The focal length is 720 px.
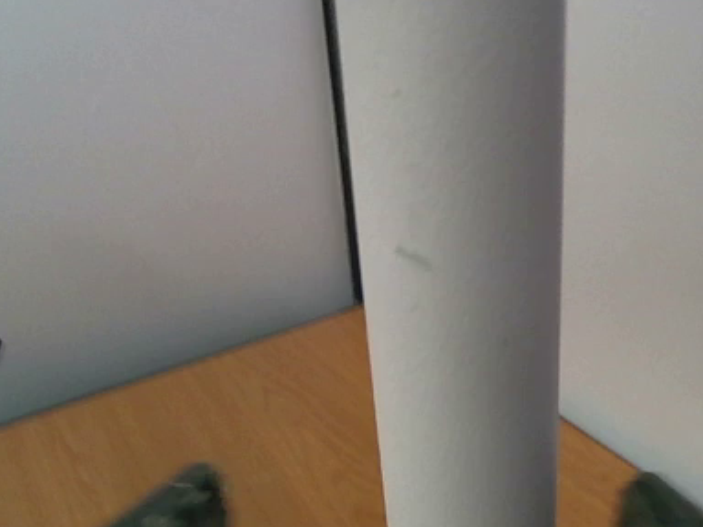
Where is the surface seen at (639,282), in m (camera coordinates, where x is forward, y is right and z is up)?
(0.536, 0.223, -0.015)

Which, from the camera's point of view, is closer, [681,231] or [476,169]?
[476,169]

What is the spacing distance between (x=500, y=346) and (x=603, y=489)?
548 millimetres

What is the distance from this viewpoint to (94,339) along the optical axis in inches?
33.01

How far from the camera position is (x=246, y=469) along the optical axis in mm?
633

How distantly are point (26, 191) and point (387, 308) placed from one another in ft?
2.54

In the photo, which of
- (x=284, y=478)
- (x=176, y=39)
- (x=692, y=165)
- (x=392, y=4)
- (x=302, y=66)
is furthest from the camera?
(x=302, y=66)

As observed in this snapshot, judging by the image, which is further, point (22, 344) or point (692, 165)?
point (22, 344)

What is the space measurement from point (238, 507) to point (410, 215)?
0.57m

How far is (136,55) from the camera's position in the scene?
766mm

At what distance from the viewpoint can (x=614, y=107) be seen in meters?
0.51

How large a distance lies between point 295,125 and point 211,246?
0.18m

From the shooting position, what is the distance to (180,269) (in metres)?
0.86

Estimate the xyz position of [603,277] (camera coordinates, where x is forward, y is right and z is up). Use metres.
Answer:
(0.572, 0.207, -0.011)

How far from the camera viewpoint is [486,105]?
0.06 m

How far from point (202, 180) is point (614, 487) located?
548 mm

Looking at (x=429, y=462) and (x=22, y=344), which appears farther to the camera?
(x=22, y=344)

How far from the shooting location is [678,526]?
0.07 m

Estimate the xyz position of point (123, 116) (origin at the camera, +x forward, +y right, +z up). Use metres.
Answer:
(0.780, -0.240, 0.157)

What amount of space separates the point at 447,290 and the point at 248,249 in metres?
0.84

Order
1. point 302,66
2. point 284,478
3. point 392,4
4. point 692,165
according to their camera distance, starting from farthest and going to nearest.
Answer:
1. point 302,66
2. point 284,478
3. point 692,165
4. point 392,4

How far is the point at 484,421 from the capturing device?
0.227ft

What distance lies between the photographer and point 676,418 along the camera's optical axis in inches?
21.07
